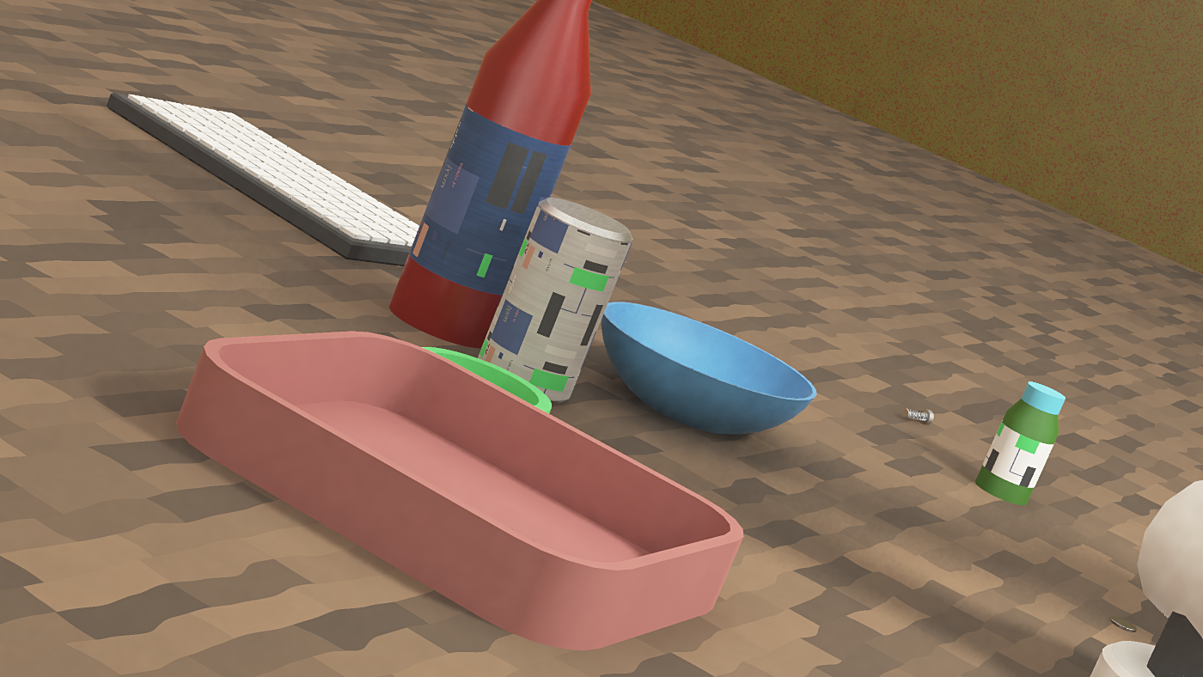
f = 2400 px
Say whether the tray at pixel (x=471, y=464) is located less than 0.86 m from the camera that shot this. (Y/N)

N

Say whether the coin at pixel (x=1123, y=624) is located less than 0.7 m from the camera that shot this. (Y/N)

N

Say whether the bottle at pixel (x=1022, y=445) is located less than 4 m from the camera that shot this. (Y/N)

Y

